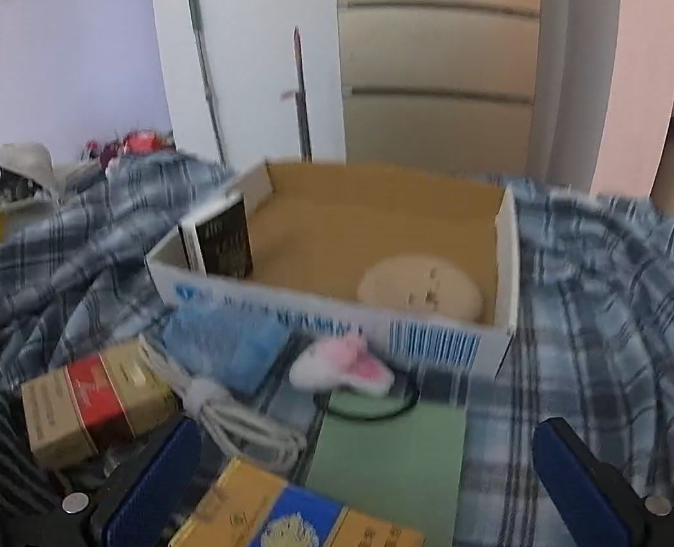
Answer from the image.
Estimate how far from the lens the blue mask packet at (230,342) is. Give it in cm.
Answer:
21.0cm
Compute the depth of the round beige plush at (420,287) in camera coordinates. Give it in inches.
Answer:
9.9in
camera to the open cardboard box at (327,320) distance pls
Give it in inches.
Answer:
8.7in
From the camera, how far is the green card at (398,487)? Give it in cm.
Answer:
15.5cm
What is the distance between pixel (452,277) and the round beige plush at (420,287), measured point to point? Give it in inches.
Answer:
1.0in
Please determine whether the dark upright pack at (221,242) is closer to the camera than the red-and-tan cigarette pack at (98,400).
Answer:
no
